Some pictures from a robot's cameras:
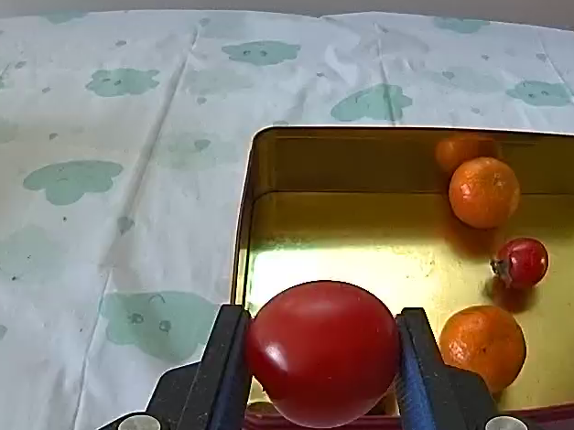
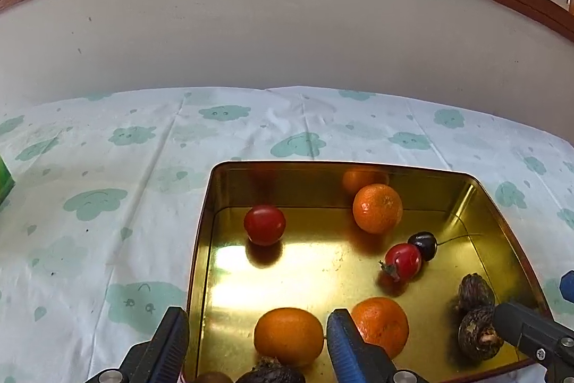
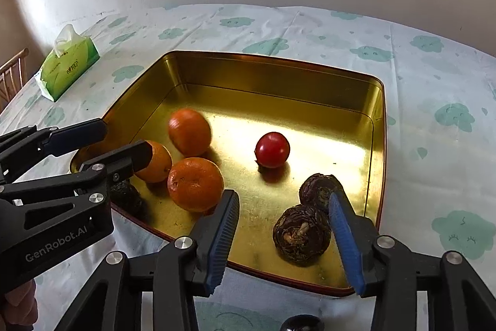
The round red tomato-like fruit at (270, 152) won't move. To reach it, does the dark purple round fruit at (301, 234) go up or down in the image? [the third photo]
up
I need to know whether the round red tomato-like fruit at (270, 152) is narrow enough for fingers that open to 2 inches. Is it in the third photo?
Yes
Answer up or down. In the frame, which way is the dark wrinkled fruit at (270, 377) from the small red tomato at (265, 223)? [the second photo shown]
down
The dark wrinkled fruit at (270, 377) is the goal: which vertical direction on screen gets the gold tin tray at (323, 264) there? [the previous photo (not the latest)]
down
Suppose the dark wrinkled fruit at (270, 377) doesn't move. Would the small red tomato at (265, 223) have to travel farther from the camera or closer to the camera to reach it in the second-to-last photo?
closer
